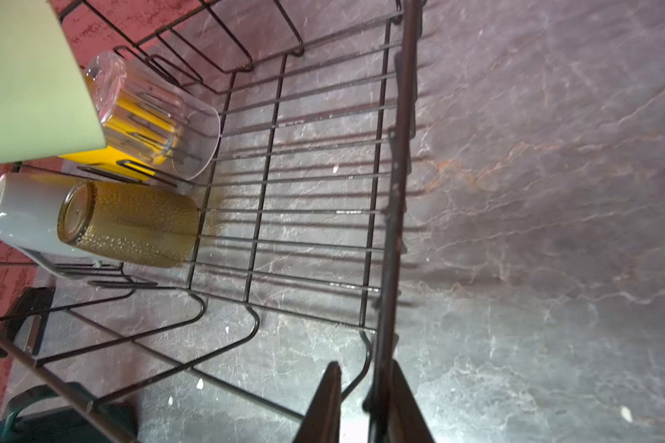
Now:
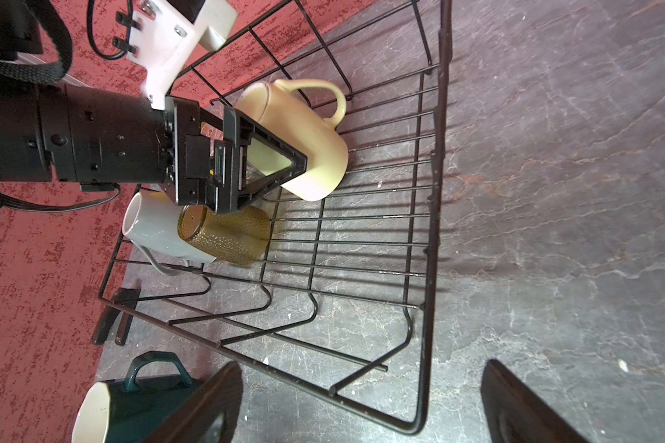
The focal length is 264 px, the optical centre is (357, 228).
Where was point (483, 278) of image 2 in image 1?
[458, 294]
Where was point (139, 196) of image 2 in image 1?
[4, 179]
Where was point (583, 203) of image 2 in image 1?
[585, 203]
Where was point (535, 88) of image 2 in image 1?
[530, 49]
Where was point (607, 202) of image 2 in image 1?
[615, 204]
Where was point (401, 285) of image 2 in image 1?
[359, 298]
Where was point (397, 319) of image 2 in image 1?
[354, 340]
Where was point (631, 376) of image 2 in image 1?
[635, 428]
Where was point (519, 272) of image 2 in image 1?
[503, 289]
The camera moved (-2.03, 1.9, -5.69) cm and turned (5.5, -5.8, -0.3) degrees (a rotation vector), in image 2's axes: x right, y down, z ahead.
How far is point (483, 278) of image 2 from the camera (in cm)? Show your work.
Match in image 1: (458, 294)
Lens distortion: small
Without the rotation = (458, 294) rotated by (-5.5, 5.8, 0.3) degrees = (493, 326)
Disparity in y = 326 − 278 = 48 px
Pixels from centre = 326 − 228 = 98 px
Depth = (focal length × move down − pixels from centre × move ahead) / disparity = (264 × 1.9 − 98 × (-5.69)) / 48 = (501.6 − (-557.62)) / 48 = 1059.22 / 48 = 22.1 cm
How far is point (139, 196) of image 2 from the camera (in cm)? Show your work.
Match in image 1: (4, 179)
Lens distortion: small
Without the rotation = (4, 179) rotated by (-5.5, 5.8, 0.3) degrees = (73, 207)
Disparity in x = 73 − 139 = -66 px
Pixels from centre = 73 − 357 = -284 px
Depth = (focal length × move right − pixels from centre × move ahead) / disparity = (264 × (-2.03) − (-284) × (-5.69)) / (-66) = (-535.92 − 1615.96) / (-66) = -2151.88 / (-66) = 32.6 cm
